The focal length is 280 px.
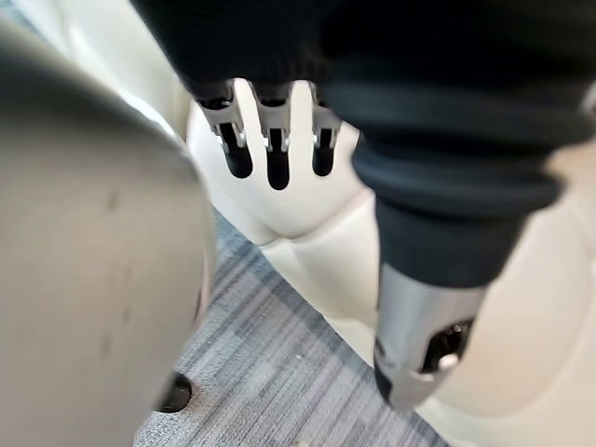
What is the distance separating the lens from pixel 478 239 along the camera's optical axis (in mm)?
64

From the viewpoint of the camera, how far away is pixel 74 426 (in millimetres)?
144

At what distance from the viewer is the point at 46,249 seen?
0.125m

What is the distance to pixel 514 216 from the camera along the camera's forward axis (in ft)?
0.204

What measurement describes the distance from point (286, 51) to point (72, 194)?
13.4cm

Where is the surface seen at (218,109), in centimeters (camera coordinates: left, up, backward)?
(4.0, 5.5, -12.9)

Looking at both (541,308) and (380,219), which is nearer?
(380,219)

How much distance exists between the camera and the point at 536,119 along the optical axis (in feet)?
0.171

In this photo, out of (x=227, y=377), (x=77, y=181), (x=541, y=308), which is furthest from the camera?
(x=227, y=377)

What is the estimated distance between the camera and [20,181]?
0.118 metres

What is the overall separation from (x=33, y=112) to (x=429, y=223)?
172 mm

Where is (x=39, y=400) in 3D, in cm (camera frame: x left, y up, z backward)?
(11.8, -7.5, -12.3)

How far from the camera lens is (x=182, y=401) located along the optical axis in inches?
21.29

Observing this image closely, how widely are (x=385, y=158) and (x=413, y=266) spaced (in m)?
0.025

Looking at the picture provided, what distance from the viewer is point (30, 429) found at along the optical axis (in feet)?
0.394

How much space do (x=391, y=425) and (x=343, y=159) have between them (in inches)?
28.38

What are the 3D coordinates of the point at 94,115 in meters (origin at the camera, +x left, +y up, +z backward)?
(0.120, 0.065, -0.160)

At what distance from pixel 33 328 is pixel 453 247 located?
163 mm

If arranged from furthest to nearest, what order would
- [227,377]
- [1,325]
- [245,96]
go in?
[227,377] → [245,96] → [1,325]

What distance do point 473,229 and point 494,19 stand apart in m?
0.039

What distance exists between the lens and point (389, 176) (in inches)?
2.37

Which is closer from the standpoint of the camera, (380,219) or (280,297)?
(380,219)
